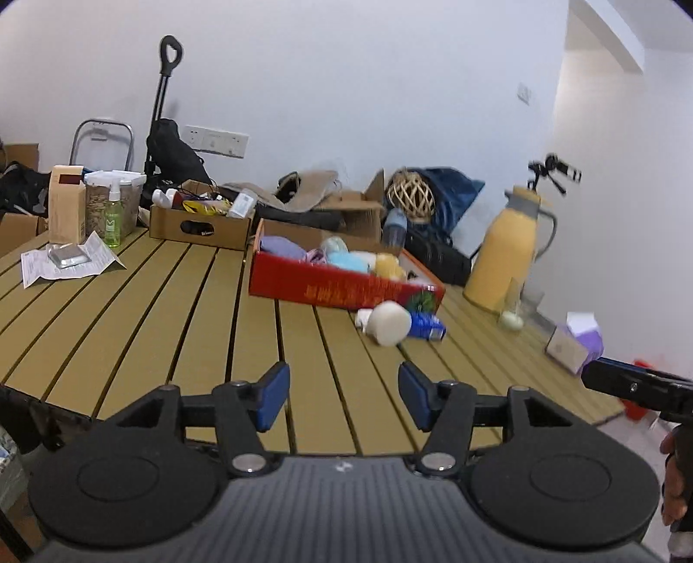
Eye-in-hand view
Looking through the camera, point 400,79 is about 1105 millimetres away.
Of the pair point 434,440 and point 599,292, the one farther out is point 599,292.
The picture puts point 95,316 at a depth of 308 millimetres.
In the comparison between point 229,390 and point 219,238, the closer to the camera is point 229,390.
Point 599,292 and point 400,79 sit about 1589 millimetres from each other.
The scene depth at point 489,133 is 1279 millimetres.
The vector from point 489,133 to point 434,440 has a length of 1572 millimetres.
